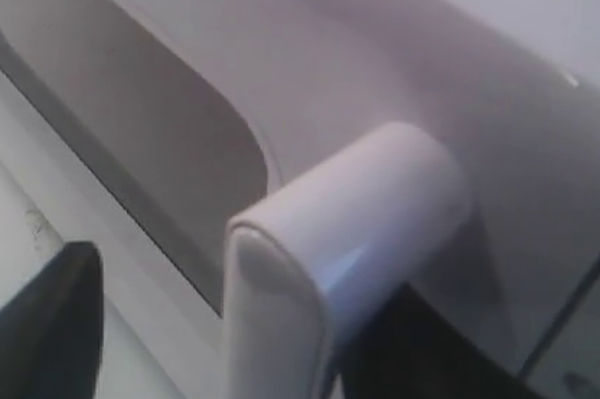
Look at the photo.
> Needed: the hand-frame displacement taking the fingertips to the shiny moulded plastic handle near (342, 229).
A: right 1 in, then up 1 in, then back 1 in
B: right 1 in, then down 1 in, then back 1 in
A
